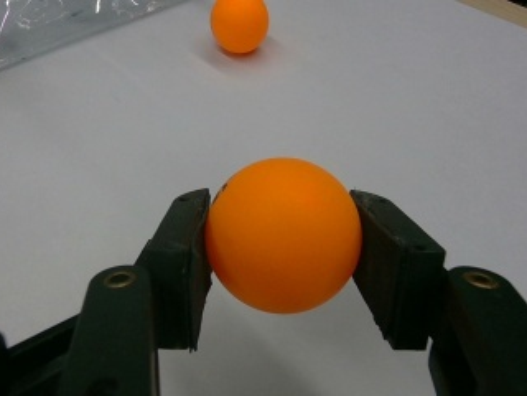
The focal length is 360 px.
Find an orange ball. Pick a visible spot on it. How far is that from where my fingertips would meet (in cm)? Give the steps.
Where the fingertips would meet: pixel (277, 218), depth ≈ 11.2 cm
Orange ball: pixel (282, 228), depth ≈ 7.3 cm
Forward = object depth - fingertip depth = 7.3 - 11.2 = -3.9 cm
Right of the fingertips ≈ -0.2 cm
Down from the fingertips ≈ 0.0 cm
Distance = √(forward² + right² + down²) = √((-3.9)² + (-0.2)² + 0.0²) = 3.9 cm
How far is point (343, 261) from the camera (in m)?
0.076
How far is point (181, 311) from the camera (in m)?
0.069
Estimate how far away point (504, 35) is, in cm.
29.0
